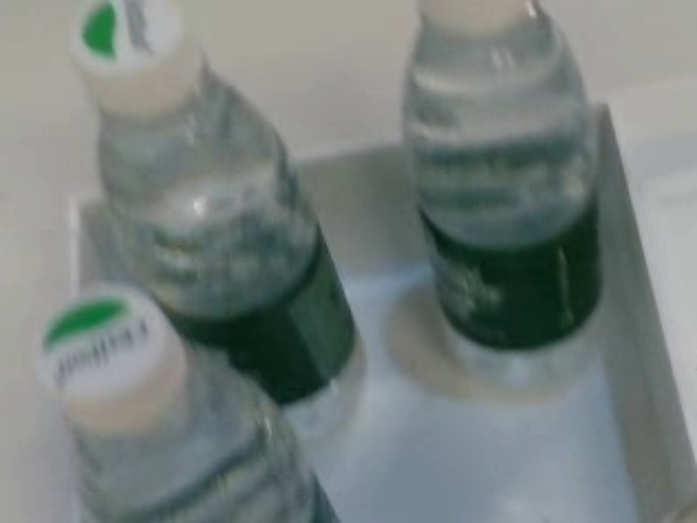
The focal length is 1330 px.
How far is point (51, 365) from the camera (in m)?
0.307
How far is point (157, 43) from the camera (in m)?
0.353
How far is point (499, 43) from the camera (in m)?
0.374
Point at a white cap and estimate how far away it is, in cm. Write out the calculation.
Pixel: (140, 60)
Edge pixels: (87, 81), (187, 28)
Size in the image = sqrt((187 - 87)**2 + (81 - 28)**2) = 113 px
Actual size ~ 2.9 cm
Distance from the camera = focal length * actual size / size in the image = 1330 * 2.9 / 113 = 34.1 cm
